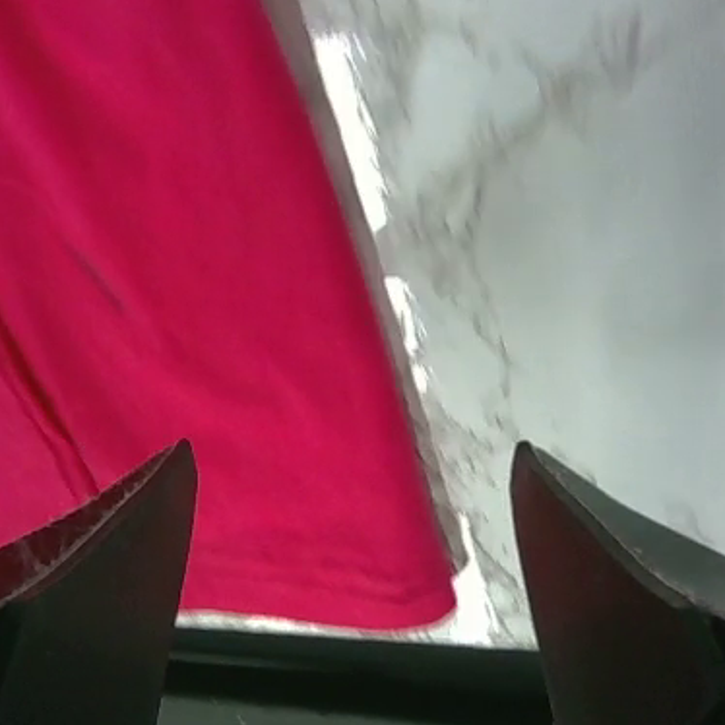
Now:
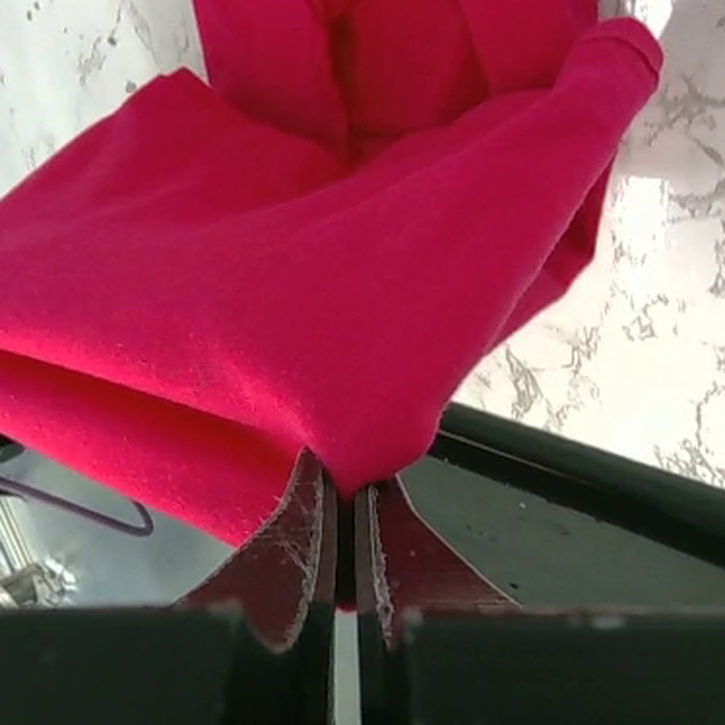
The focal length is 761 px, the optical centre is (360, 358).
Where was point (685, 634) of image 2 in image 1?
on the gripper
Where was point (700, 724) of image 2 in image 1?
on the gripper
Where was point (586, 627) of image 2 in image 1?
on the gripper
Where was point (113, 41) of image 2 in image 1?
out of view
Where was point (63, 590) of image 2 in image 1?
out of view
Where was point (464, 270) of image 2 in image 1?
out of view
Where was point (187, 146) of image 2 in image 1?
out of view
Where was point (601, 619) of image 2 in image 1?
on the gripper
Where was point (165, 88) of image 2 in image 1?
out of view
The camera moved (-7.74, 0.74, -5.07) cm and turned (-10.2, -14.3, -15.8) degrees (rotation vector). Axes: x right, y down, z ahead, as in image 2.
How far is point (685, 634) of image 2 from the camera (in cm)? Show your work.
Match in image 1: it moves with the camera, so can't triangulate
Estimated depth ≈ 3.3 cm
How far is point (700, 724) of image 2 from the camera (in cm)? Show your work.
Match in image 1: it moves with the camera, so can't triangulate
Estimated depth ≈ 3.1 cm
